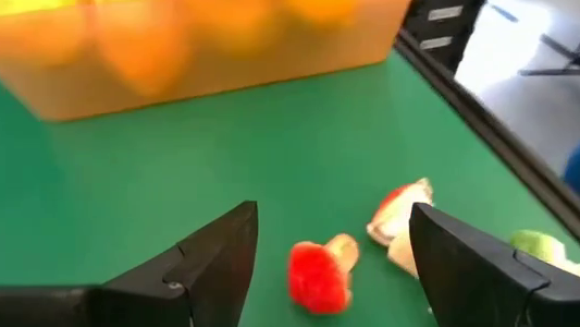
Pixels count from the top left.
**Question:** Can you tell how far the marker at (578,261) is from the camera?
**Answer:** I can't find the marker in this picture.

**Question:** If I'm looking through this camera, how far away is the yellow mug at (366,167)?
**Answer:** I don't see a yellow mug.

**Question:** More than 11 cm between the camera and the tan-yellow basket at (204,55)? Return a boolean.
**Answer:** true

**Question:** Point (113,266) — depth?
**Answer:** I'd say 15.4 cm.

